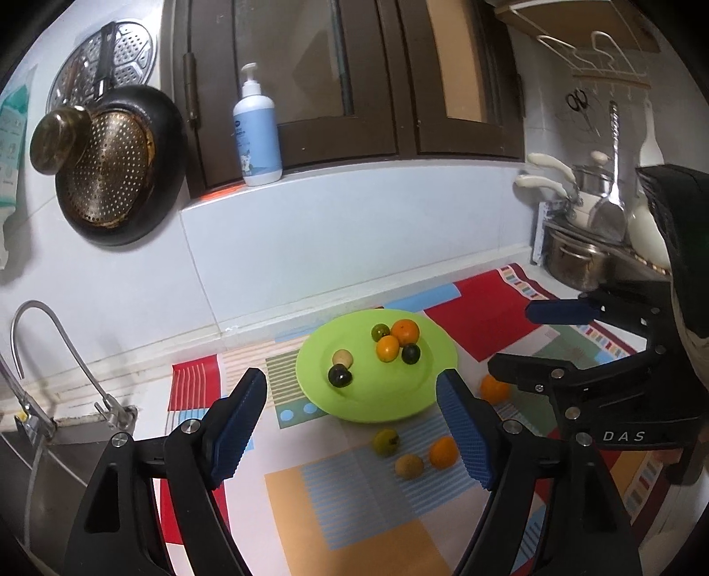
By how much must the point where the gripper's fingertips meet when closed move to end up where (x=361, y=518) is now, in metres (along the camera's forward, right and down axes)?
(0.062, 0.010, 0.166)

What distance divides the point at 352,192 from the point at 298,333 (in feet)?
0.767

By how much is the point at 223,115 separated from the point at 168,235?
201mm

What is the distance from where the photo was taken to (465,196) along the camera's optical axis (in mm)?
452

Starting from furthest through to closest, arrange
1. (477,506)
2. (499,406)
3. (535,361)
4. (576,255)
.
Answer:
(576,255)
(499,406)
(477,506)
(535,361)

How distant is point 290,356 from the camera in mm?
397

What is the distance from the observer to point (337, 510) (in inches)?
7.94

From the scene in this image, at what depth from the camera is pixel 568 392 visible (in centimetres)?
8.6

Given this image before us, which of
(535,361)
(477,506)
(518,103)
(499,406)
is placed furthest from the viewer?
(518,103)

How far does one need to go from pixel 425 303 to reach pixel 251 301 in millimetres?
296

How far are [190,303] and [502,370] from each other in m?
0.407

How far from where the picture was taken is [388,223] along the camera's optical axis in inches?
16.74

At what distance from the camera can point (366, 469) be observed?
239 millimetres

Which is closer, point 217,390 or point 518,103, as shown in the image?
point 217,390

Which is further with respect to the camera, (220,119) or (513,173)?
(513,173)

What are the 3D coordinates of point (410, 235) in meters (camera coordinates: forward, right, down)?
(0.450, 0.101, -0.111)

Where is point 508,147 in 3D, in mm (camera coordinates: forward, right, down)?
(509, 384, -375)

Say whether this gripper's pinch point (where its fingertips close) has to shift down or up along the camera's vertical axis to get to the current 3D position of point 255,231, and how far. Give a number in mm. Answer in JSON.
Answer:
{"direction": "up", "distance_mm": 132}

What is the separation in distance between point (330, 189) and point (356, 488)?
1.233 ft

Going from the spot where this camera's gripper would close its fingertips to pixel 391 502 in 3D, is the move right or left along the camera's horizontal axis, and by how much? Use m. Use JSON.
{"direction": "right", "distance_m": 0.038}

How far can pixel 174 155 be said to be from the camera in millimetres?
249

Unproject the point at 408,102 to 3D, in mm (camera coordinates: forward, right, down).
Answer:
(395, 105, -364)

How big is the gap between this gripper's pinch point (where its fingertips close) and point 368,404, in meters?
0.193

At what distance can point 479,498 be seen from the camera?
188 millimetres

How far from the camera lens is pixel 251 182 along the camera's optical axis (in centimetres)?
33.9

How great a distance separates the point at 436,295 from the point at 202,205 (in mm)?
416

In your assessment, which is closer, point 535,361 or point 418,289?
point 535,361
